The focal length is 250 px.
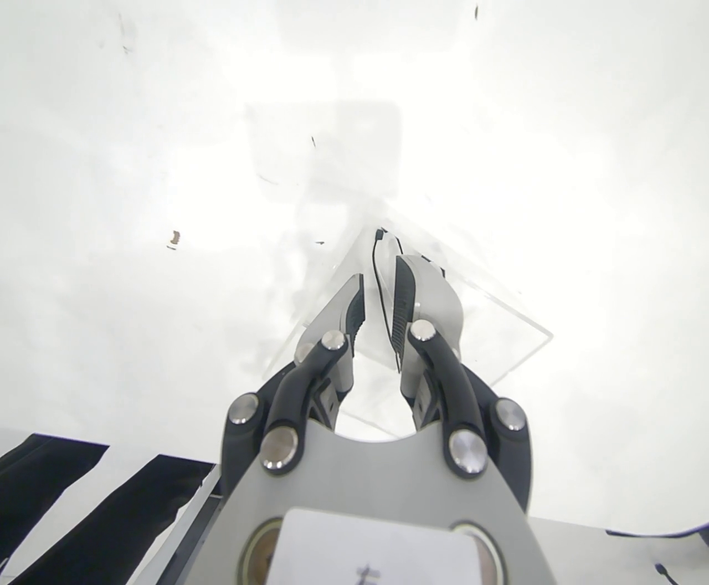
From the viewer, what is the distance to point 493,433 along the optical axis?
0.063m

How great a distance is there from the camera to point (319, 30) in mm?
94

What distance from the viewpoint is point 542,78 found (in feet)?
0.325

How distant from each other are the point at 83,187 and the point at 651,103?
259mm

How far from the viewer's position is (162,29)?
94 millimetres

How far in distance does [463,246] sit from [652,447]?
0.813 feet

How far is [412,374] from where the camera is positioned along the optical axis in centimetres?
8.1

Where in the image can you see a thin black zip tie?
(381,299)

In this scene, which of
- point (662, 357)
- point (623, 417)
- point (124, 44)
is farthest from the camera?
point (623, 417)

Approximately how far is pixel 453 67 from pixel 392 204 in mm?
58

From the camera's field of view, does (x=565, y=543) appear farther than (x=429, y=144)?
Yes

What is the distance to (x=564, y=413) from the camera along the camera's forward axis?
0.184m

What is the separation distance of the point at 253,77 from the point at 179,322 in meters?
0.142

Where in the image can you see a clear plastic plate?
[498, 333]

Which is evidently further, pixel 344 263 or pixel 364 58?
pixel 344 263

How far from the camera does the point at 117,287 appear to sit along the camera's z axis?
14.3 cm

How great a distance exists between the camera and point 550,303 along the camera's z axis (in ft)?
0.471

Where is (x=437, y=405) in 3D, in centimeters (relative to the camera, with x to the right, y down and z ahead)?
(1.6, 3.5, 6.6)

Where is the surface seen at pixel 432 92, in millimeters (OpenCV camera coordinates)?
(24, -75, 101)
